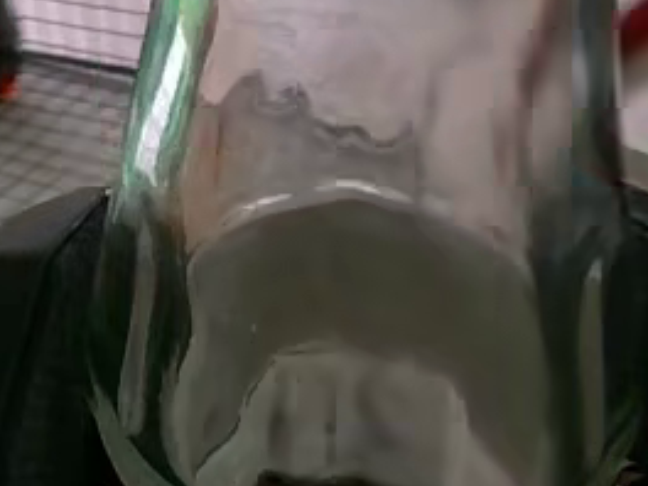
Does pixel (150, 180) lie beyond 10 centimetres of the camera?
No.
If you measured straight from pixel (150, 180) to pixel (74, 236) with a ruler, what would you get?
1 centimetre.
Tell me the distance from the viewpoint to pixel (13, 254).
8 centimetres.
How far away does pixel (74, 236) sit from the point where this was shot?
8 centimetres.
